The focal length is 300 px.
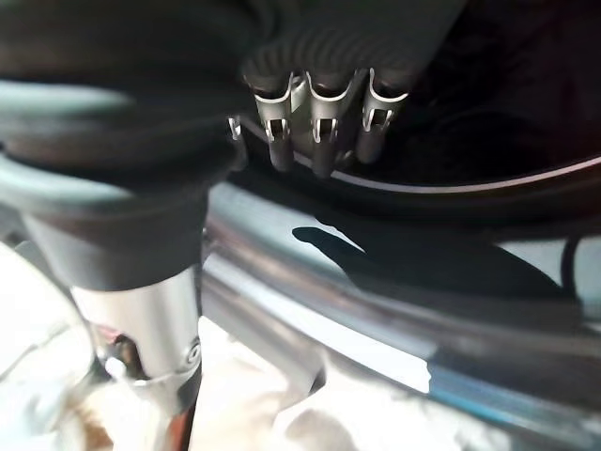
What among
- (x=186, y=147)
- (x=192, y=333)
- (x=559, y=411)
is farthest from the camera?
(x=559, y=411)

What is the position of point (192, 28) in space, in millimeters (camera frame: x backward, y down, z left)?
(-44, -31, 14)

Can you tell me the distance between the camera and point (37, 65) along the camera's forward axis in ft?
0.13

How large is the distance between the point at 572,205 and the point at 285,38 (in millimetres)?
153

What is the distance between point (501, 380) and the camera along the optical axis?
134mm

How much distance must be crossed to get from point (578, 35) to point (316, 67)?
0.18 m

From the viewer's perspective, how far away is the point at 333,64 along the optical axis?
0.230 ft

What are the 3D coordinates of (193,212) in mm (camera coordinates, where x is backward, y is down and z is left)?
(-68, -6, 21)

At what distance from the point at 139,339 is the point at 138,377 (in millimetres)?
14

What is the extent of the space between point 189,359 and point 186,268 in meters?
0.03

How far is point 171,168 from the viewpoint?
0.06 meters

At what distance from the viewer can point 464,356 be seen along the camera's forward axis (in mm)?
139

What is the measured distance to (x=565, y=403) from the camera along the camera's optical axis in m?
0.12

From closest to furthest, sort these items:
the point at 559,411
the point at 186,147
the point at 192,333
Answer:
the point at 186,147, the point at 192,333, the point at 559,411

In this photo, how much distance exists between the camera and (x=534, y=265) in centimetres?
13.6

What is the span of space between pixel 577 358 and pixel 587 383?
1.2 cm

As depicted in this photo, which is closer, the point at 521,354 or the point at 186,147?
the point at 186,147

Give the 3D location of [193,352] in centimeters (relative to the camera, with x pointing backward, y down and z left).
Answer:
(-9.1, 3.4, 2.8)

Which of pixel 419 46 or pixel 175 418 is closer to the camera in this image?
pixel 419 46

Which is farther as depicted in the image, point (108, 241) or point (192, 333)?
point (192, 333)

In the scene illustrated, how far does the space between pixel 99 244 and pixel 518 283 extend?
16.4 centimetres

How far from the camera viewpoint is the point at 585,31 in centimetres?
15.0

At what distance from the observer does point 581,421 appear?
121mm
